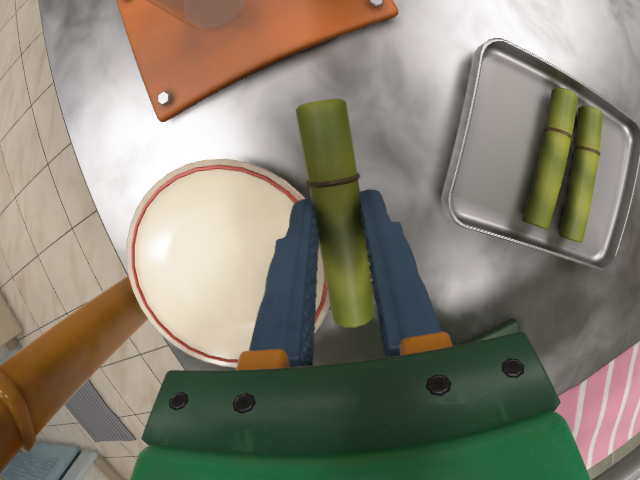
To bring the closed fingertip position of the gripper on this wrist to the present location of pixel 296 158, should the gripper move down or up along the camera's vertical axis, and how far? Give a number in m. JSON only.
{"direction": "up", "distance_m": 0.043}

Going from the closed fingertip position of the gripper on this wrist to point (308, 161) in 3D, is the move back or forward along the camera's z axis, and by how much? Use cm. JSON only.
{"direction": "back", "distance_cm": 2.0}

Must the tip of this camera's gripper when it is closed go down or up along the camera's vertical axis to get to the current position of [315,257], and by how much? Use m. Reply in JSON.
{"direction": "down", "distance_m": 0.023}

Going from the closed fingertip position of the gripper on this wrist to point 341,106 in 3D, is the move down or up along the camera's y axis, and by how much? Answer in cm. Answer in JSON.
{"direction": "up", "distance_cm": 4.4}

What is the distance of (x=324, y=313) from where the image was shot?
0.241m

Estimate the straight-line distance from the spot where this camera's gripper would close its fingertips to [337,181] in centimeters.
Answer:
2.6

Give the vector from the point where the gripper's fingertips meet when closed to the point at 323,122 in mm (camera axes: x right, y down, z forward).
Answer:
(-8, -35, -31)

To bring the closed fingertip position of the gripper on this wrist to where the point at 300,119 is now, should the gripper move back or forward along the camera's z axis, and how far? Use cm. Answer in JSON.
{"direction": "back", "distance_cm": 2.6}

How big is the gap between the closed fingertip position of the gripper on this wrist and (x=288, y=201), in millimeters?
67

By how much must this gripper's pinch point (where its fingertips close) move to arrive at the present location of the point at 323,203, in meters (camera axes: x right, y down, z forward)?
(-0.008, -0.001, -0.018)

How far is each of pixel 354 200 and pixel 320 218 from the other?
1.8 cm

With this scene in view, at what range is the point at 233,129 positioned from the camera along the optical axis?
0.228 m

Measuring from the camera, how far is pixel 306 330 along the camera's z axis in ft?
0.305

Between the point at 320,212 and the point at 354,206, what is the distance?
16 mm

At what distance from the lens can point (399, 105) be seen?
0.221 meters

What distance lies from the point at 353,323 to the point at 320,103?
0.360ft

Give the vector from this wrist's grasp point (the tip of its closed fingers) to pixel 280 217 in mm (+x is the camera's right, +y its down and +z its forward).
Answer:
(-38, 0, 67)

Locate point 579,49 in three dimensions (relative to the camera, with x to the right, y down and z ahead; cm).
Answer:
(23.8, -17.5, 19.7)

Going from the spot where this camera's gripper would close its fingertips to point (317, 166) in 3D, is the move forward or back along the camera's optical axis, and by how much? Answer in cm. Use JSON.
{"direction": "back", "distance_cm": 2.3}

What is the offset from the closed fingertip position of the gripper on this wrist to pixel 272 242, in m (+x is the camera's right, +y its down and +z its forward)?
(-0.045, 0.018, 0.078)
